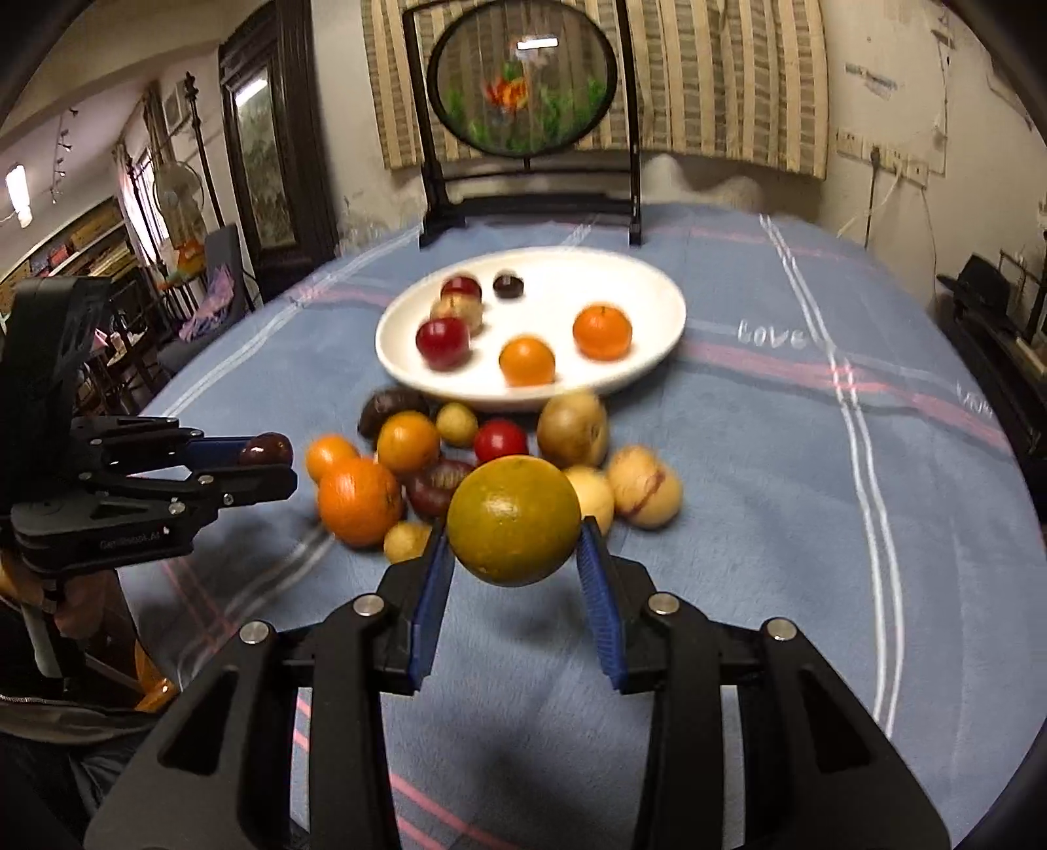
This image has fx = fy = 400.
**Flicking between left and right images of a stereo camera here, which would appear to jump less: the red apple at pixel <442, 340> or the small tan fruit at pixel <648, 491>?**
The red apple.

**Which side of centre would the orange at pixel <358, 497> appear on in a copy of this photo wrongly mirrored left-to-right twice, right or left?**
Left.

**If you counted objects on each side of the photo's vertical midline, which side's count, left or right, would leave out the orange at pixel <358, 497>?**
Right.

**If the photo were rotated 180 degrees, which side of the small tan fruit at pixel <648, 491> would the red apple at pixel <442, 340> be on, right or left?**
Right.

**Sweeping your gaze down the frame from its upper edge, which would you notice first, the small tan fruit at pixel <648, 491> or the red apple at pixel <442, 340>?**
The red apple.

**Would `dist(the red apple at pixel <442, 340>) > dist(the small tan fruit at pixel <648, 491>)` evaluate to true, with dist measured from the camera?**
Yes.

